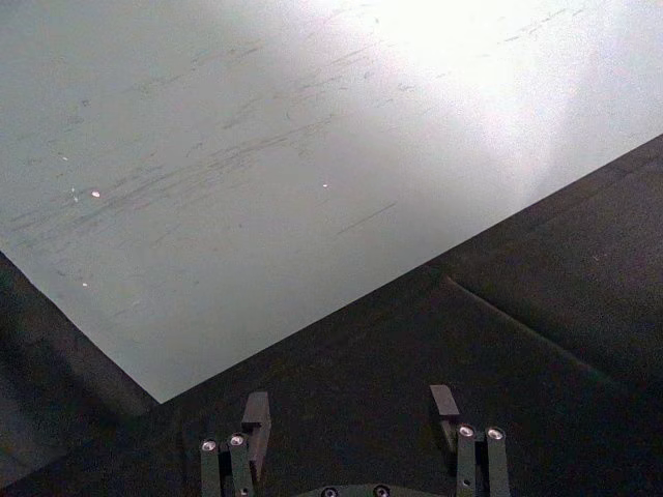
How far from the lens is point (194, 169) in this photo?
2.019 feet

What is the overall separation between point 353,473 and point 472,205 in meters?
0.64

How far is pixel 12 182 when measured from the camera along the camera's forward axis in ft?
1.79

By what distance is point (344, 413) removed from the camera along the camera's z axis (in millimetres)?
311

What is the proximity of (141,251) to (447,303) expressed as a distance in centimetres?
47.3

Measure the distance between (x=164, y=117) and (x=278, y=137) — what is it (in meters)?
0.17

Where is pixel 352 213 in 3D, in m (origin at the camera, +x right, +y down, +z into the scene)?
(0.035, -0.050, 0.722)

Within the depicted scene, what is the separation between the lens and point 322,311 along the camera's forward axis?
763 millimetres

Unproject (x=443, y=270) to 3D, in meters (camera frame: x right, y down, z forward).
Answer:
(0.114, 0.029, 0.419)

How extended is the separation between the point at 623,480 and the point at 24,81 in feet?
2.33

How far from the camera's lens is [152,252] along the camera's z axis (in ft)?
2.07

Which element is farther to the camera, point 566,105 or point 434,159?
point 566,105

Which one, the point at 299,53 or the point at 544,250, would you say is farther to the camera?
the point at 299,53

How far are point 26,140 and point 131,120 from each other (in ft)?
0.44

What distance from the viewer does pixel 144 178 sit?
0.60m

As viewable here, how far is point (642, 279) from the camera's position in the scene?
0.32 meters

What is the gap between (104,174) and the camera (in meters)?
0.58

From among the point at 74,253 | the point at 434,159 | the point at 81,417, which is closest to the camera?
the point at 81,417

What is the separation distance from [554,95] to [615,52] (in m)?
0.16

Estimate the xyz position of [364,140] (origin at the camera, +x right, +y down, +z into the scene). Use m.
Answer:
(0.052, -0.172, 0.688)

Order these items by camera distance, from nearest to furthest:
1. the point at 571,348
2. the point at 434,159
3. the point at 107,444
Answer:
the point at 571,348 < the point at 107,444 < the point at 434,159

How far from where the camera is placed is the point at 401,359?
0.34m

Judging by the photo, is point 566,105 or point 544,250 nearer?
point 544,250
